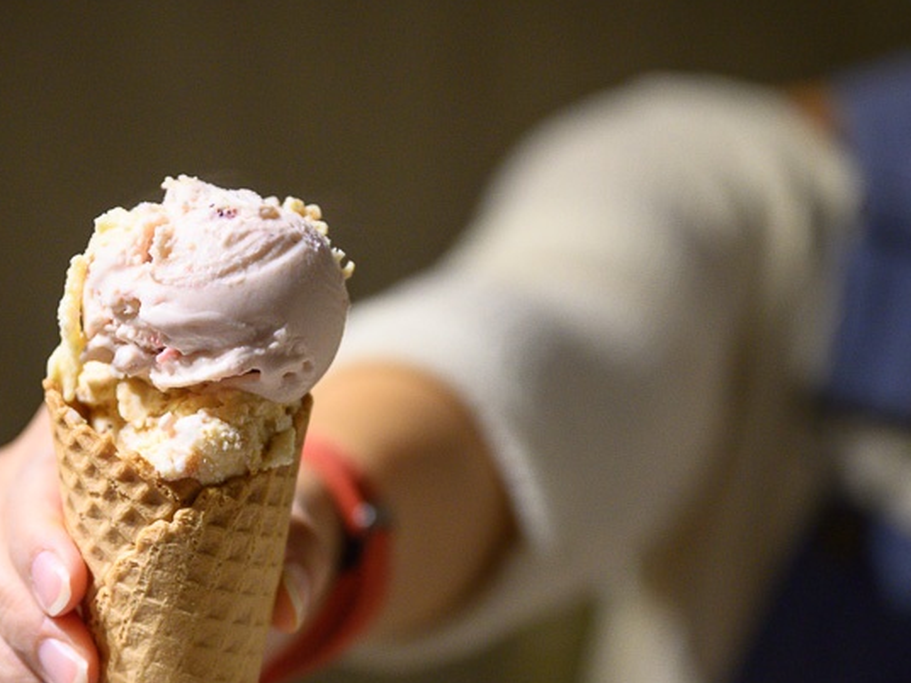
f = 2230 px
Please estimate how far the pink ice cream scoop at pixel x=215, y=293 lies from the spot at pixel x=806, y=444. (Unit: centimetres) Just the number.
46.8
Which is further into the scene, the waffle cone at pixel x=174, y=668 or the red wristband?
red wristband
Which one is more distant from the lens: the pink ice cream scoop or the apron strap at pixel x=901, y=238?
apron strap
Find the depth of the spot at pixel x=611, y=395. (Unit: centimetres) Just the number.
76.7
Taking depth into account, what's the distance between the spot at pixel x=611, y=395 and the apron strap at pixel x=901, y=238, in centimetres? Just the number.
17.2
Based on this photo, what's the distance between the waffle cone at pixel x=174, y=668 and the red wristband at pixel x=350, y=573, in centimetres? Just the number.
11.7
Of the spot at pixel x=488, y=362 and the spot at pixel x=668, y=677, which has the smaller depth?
spot at pixel x=488, y=362
